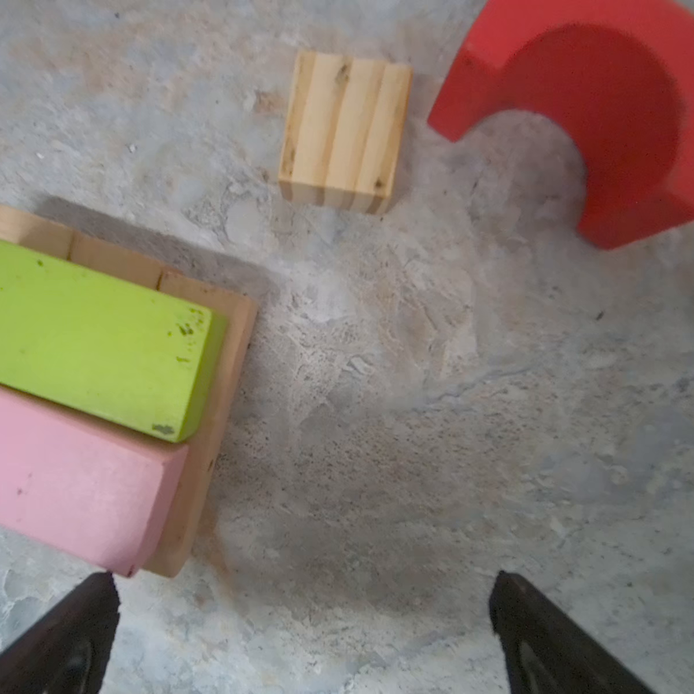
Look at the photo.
Query: What distance along the pointing axis separates the jaws from the small tan block near (340, 132)?
Result: Close to 2.0 in.
Query: What distance along the pointing axis separates the jaws from the lime-green brick near (79, 329)?
Result: Close to 0.9 in.
Query: What distance along the pointing axis separates the jaws from the pink brick near (36, 462)?
Result: Close to 0.5 in.
Query: What distance along the pointing axis separates the jaws from the red arch near (608, 121)?
Result: Close to 1.9 in.
Query: Determine if the pink brick near (36, 462) is positioned left of the end effector. (Y/N)
Result: Y
Query: Compute the x-y correction (tool frame, no approach) needed to point the gripper at the lime-green brick near (79, 329).
Result: Jog 1.9 in left and 2.2 in up.
Query: distance left right from fingers to the small tan block near (340, 132)?
Result: Something like 0.4 in right.
Query: Checking alignment with the red arch near (608, 121): does the arm go left or right?
Result: Right, judging by the image.
